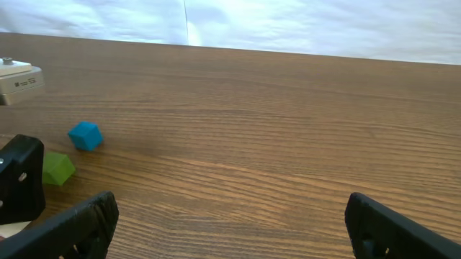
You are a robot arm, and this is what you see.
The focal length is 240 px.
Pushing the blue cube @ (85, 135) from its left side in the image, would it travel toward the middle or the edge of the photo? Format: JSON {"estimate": "the middle"}
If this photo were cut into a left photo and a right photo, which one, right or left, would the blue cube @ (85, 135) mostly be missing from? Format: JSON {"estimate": "right"}
